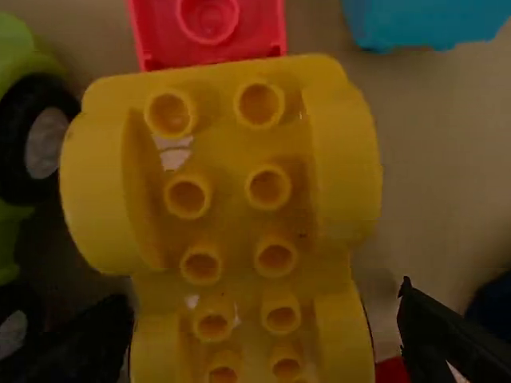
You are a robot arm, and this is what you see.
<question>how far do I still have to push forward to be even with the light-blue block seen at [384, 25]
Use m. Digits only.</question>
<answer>0.008</answer>
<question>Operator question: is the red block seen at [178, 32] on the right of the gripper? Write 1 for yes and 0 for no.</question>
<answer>0</answer>
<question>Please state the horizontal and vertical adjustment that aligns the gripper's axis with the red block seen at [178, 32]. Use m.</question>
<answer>0.019 to the left / 0.075 up</answer>
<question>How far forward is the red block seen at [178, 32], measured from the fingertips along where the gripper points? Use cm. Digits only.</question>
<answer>0.6</answer>
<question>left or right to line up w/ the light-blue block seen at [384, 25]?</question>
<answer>right</answer>
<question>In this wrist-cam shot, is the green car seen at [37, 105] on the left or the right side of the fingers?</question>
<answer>left</answer>
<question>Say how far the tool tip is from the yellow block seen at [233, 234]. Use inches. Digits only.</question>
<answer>1.6</answer>
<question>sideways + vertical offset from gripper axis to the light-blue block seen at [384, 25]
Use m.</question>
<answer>0.027 to the right / 0.076 up</answer>
